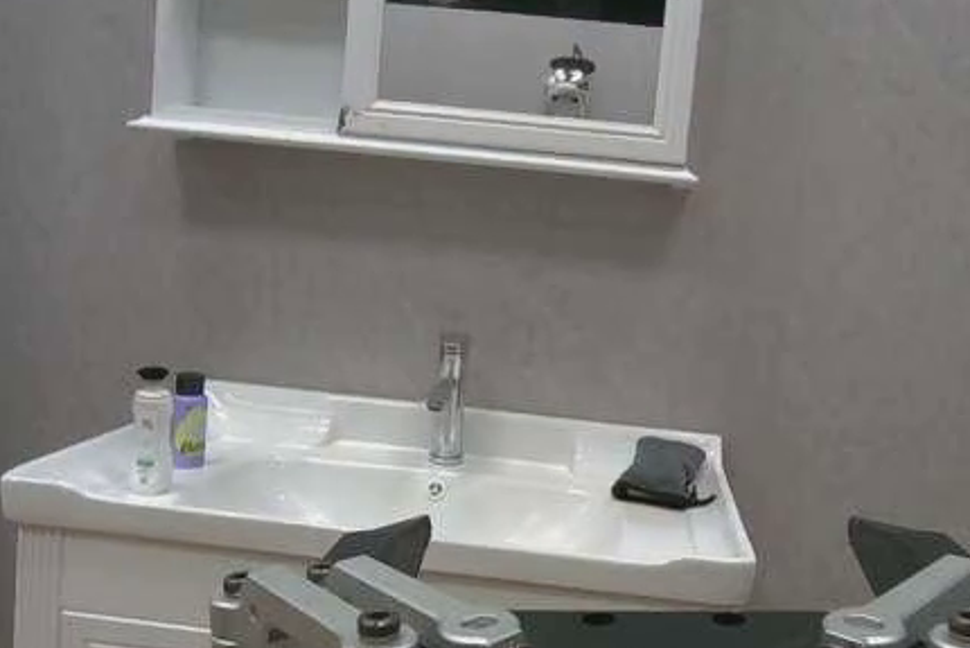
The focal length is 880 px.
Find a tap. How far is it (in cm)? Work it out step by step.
Position in the image: (445, 398)
Edges: (441, 466), (448, 335)
Apparent size = sqrt((448 - 441)^2 + (466 - 335)^2) = 131 px
Physical size: about 19.5 cm
Depth = focal length * physical size / apparent size = 880 * 19.5 / 131 = 131.0 cm
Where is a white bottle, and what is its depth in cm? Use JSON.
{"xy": [150, 477], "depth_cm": 101.9}
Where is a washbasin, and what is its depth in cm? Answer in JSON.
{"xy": [310, 466], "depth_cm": 124.5}
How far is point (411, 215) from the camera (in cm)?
133.1
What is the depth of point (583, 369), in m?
1.35
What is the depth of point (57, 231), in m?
1.35
